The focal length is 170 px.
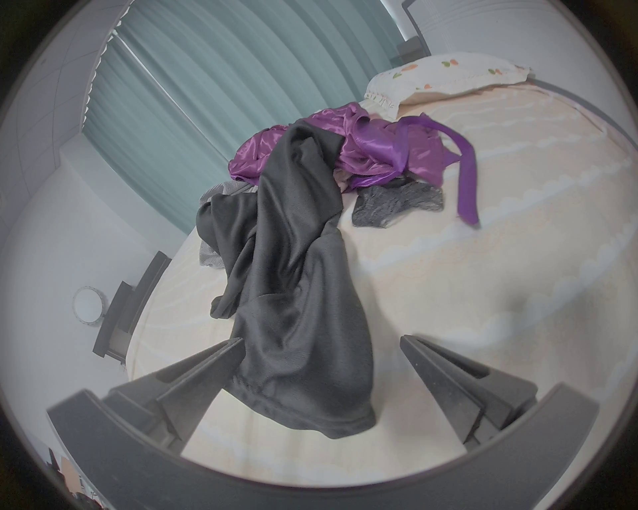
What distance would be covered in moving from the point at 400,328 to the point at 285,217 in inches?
5.95

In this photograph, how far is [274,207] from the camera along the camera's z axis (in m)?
0.19

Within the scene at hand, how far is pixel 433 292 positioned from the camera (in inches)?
3.94

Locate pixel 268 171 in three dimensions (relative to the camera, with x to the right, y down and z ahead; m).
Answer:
(-0.063, -0.105, 0.198)

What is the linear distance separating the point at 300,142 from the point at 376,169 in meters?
0.10

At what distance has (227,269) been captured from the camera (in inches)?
8.55

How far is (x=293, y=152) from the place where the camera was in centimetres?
17.0

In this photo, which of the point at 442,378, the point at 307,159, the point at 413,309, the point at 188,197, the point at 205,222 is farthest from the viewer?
the point at 188,197

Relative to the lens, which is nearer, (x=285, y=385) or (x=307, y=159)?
(x=285, y=385)

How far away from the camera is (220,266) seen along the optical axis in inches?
11.75

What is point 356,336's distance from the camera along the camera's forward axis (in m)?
0.10

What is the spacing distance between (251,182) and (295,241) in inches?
7.48

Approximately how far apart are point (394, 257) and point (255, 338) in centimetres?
13.5

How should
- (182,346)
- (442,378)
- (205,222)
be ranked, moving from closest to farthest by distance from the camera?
(442,378) → (205,222) → (182,346)

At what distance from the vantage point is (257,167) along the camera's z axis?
10.94 inches

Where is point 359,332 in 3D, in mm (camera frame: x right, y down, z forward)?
(26, 50, 104)

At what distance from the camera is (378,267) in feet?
0.45

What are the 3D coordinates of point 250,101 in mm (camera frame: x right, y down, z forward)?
(-512, -1158, 973)

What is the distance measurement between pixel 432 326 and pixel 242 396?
0.517 feet

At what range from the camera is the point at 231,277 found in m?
0.20

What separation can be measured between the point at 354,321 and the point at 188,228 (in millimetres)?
2893

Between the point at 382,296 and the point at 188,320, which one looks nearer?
the point at 382,296

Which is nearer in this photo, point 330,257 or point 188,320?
point 330,257
